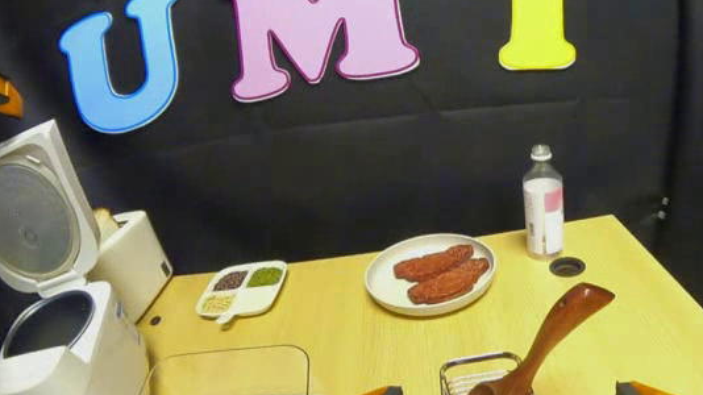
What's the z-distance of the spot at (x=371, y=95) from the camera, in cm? The spot at (x=371, y=95) sits about 78cm away.
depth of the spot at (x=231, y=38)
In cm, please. 76cm.
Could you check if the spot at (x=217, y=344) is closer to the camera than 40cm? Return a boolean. False
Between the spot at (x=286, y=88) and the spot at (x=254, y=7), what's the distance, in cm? Roughly 20cm in a straight line.
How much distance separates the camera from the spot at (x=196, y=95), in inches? 31in.
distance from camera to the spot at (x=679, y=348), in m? Looks like 0.34m.
